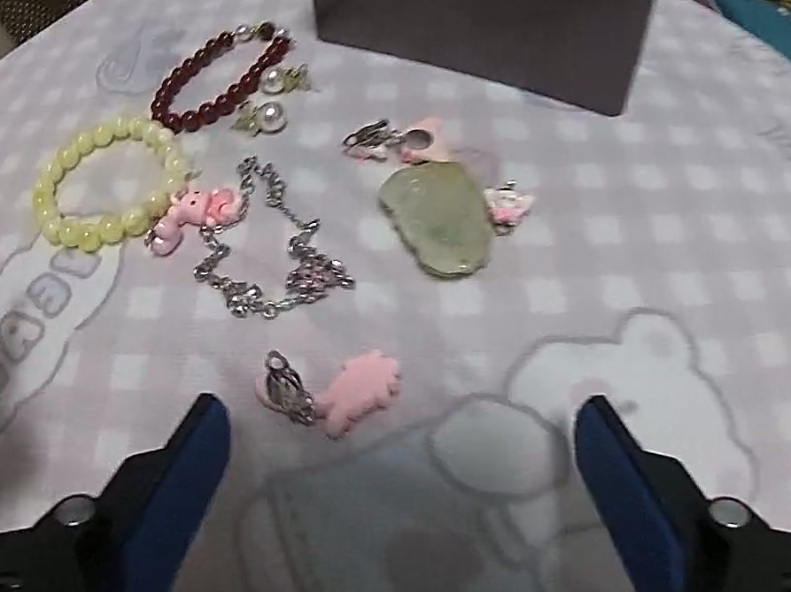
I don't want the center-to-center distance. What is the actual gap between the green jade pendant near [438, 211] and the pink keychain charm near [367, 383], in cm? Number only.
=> 3
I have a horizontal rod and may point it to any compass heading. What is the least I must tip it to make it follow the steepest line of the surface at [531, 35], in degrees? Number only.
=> 89
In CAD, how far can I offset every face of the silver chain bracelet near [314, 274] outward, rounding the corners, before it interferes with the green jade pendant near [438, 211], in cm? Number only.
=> 2
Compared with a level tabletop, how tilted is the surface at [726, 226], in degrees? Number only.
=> 0
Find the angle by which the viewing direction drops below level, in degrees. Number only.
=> 58
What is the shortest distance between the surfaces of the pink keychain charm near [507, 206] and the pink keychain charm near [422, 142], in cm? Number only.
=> 2
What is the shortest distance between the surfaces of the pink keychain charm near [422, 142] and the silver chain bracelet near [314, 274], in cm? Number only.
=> 4
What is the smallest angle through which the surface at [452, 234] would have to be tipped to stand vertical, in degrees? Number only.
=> 84
